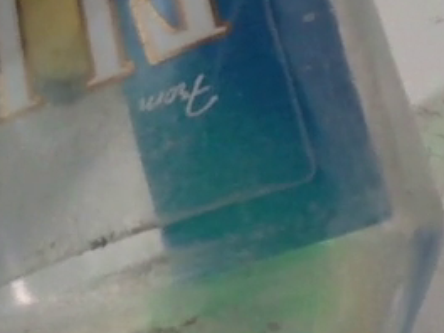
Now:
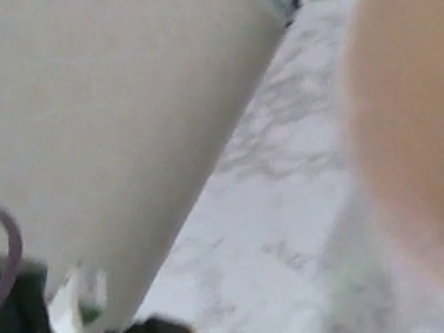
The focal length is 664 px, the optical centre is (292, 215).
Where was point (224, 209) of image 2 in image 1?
out of view
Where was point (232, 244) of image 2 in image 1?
hidden
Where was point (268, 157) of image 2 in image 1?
out of view
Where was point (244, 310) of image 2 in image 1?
hidden
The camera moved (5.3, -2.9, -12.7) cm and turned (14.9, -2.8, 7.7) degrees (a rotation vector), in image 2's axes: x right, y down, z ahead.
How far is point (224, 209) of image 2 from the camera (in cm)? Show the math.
In image 1: out of view, so can't triangulate
Estimated depth ≈ 72.7 cm
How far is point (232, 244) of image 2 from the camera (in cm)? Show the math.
In image 1: hidden, so can't triangulate
Estimated depth ≈ 68.9 cm
